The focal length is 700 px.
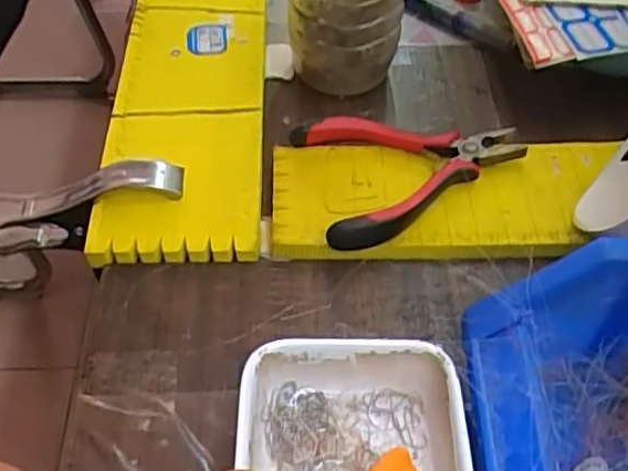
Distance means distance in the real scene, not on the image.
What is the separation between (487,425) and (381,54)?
21.3cm

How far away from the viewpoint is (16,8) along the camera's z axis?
3.118ft

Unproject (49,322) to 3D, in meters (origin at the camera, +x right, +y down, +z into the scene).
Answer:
(-0.444, 0.145, 1.176)

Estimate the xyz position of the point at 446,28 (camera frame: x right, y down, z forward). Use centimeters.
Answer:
(8.4, -13.2, 44.2)

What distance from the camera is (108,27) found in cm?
183.3

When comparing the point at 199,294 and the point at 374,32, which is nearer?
the point at 199,294

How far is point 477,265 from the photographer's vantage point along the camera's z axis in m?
0.33

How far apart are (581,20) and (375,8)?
0.380 ft

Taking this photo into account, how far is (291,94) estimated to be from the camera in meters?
0.42

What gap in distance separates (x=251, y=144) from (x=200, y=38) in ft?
0.31

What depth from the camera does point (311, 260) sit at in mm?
330

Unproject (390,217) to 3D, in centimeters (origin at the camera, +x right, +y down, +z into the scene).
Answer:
(3.5, -0.8, 31.5)

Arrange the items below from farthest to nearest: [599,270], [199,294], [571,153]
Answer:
[571,153], [199,294], [599,270]

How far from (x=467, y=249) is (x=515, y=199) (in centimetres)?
3.8

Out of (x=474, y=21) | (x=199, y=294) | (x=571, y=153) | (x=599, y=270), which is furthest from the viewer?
(x=474, y=21)

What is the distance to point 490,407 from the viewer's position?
0.25 metres

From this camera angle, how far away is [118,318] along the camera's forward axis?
304 mm

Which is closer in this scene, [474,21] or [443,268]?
[443,268]

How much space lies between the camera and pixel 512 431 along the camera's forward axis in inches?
9.42

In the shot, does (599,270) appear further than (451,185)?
No

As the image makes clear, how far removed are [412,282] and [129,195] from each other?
0.14 metres

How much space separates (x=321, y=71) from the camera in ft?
1.26

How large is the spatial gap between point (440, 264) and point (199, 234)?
0.11 meters
